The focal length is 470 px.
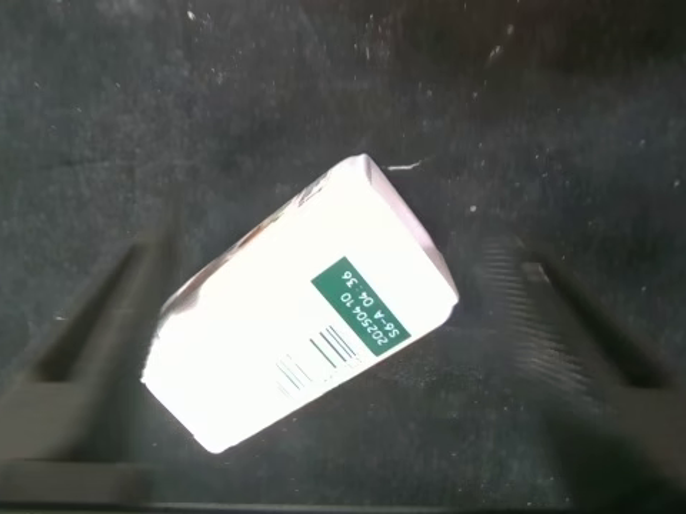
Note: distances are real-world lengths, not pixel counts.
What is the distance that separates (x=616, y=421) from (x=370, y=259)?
51mm

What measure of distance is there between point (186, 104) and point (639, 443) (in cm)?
12.9

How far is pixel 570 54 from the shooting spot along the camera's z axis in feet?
0.393

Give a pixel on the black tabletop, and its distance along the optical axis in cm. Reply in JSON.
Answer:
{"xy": [556, 116], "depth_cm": 12.5}

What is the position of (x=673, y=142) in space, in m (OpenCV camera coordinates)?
(0.083, -0.029, 0.125)

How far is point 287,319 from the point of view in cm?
10.8

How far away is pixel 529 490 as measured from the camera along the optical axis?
17.0cm

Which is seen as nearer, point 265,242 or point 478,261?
point 265,242

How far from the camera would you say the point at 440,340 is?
0.151 meters

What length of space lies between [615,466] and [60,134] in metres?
0.162

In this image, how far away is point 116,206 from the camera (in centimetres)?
14.4

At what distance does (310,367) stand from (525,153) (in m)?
0.080

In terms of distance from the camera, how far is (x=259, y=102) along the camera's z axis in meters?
0.129

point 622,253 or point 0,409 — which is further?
point 622,253

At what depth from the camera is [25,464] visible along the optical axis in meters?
0.057

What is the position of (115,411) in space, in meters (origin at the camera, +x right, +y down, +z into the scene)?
(-0.040, 0.027, 0.078)

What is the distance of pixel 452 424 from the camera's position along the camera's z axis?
0.163 m

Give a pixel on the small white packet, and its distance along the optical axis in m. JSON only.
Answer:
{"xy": [297, 327], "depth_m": 0.108}
